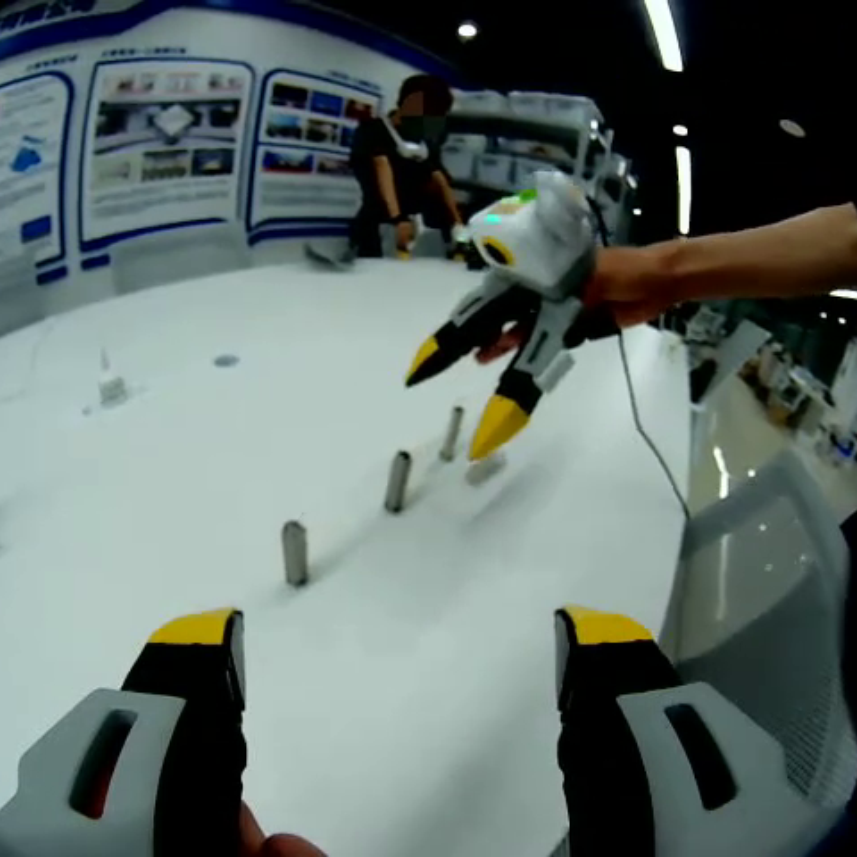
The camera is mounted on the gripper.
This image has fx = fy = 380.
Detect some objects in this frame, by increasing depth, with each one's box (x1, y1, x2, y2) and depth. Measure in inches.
- metal cylinder: [282, 521, 309, 587], 8.4 in
- metal cylinder: [384, 450, 412, 514], 11.9 in
- metal cylinder: [464, 450, 507, 486], 14.5 in
- gray mesh chair: [109, 223, 250, 293], 31.4 in

